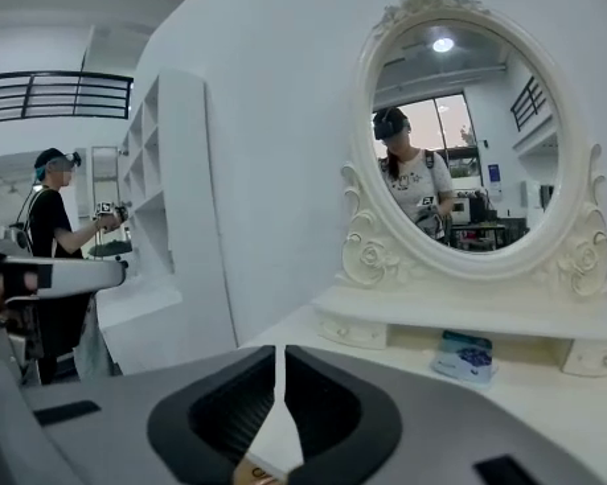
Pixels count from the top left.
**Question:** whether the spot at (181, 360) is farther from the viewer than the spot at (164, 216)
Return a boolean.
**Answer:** false

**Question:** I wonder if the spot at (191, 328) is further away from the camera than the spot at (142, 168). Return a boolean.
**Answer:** false

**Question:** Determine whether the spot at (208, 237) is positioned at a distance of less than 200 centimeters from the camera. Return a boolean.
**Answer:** true

